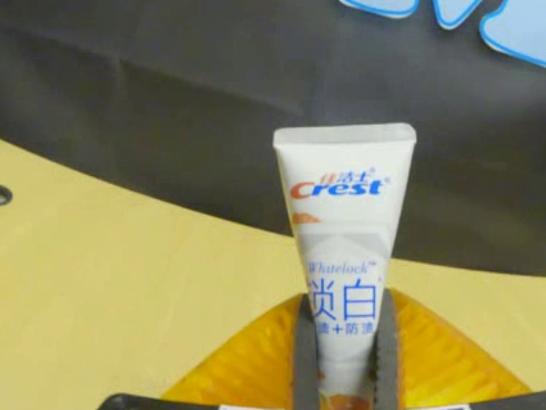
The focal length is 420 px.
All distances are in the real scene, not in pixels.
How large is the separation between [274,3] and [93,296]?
1.467 ft

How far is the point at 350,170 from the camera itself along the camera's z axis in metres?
0.090

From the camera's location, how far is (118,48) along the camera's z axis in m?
0.529

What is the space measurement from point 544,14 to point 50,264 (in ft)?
2.328

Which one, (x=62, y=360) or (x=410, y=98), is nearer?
(x=62, y=360)

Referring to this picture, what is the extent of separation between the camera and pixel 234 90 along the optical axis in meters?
0.540

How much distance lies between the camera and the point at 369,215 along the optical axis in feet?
0.313

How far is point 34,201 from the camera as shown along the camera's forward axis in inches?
18.61

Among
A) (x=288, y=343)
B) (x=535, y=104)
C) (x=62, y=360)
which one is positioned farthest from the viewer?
(x=535, y=104)

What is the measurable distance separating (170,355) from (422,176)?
435 millimetres

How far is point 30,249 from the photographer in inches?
15.22

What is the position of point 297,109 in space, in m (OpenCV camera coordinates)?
(0.032, -0.145, 0.542)

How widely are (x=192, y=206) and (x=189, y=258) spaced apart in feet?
0.552

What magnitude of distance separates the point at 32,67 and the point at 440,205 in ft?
2.281

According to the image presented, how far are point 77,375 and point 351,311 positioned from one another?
0.270 meters

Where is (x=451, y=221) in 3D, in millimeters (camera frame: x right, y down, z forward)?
(272, 38, 596)

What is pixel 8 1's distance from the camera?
0.500 metres

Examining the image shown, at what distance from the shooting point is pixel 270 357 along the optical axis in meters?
0.108

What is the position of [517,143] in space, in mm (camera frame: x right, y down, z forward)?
(356, -91, 521)

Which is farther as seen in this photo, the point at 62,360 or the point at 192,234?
the point at 192,234

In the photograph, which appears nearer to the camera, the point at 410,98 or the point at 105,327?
the point at 105,327

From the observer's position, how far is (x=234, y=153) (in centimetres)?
58.2

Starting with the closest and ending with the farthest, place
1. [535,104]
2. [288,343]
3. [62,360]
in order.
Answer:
[288,343]
[62,360]
[535,104]
